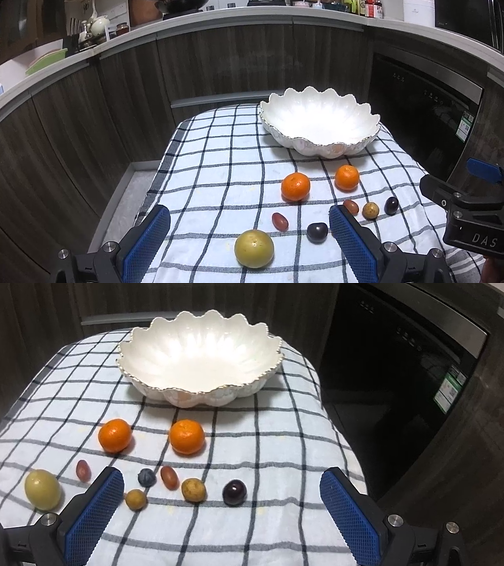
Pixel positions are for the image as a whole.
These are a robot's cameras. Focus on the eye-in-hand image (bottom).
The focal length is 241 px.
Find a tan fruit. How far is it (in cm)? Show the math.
Pixel: (194, 489)
Edge pixels: (181, 493), (206, 488)
Size in pixels = sqrt((206 - 181)**2 + (493 - 488)**2) = 25 px
True size ~ 2.6 cm
Distance = focal length * true size / size in pixels = 241 * 2.6 / 25 = 25.1 cm
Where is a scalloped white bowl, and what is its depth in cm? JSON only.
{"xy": [141, 361], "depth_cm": 42.5}
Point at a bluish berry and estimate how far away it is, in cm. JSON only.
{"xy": [147, 477], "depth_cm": 25.3}
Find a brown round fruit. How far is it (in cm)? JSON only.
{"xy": [136, 499], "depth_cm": 22.6}
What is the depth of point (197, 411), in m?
0.36
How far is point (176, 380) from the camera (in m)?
0.41
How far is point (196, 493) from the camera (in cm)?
23.5
